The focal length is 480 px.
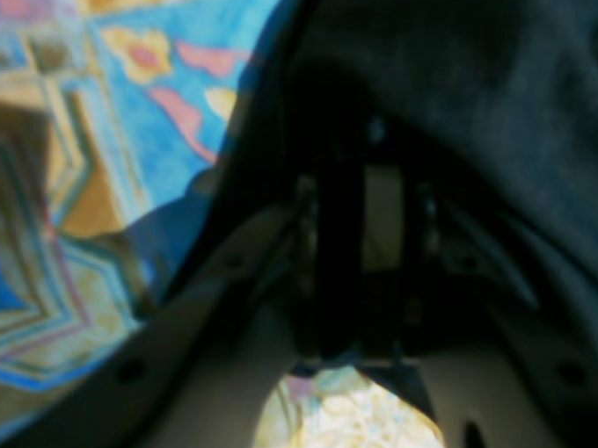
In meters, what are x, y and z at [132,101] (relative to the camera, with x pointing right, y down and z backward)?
(-0.039, -0.029, -0.120)

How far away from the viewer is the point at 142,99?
12.0cm

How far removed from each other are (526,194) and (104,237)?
0.376 ft

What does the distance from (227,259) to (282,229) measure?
1.3 centimetres

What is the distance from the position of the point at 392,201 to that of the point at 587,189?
0.286 feet

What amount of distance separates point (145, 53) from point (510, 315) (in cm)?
10.0

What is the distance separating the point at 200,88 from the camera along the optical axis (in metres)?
0.123

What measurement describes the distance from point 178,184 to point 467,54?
0.271 feet

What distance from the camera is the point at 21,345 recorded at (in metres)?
0.121

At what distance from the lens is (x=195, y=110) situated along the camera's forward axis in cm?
12.4

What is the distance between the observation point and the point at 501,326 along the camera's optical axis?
70mm

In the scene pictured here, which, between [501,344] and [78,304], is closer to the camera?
[501,344]

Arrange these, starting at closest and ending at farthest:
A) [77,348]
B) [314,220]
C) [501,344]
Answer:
1. [501,344]
2. [314,220]
3. [77,348]

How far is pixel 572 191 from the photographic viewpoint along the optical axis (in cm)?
14.2

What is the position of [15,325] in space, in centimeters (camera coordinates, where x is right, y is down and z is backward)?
(-6.5, 2.4, -12.0)

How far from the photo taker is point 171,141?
4.84 inches

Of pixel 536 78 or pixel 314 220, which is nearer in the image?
pixel 314 220

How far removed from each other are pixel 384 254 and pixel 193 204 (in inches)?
2.12

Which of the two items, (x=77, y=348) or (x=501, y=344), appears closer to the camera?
(x=501, y=344)

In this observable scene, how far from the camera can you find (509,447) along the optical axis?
65 mm

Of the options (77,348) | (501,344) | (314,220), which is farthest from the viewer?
(77,348)

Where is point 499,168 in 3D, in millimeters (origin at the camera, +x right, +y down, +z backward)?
(56, -16, -128)

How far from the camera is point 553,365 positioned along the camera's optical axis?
0.204ft
